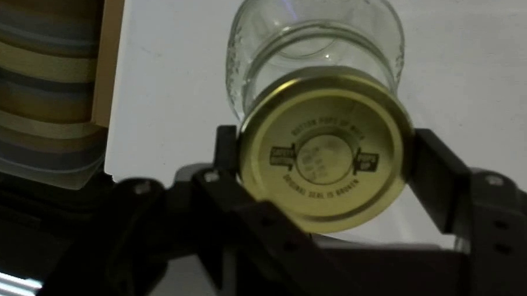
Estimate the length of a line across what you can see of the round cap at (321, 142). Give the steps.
Actual size ~ 6.3 cm
Opposite edges: (257, 101), (399, 194)
Size in pixels = sqrt((399 - 257)**2 + (194 - 101)**2) = 170 px
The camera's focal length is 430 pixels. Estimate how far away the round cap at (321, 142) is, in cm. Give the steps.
Depth = focal length * actual size / size in pixels = 430 * 6.3 / 170 = 15.9 cm
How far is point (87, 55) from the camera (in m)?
0.404
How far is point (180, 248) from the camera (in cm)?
11.5
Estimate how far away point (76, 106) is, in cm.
42.4
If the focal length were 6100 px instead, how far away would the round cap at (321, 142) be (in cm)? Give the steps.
Depth = focal length * actual size / size in pixels = 6100 * 6.3 / 170 = 226.1 cm
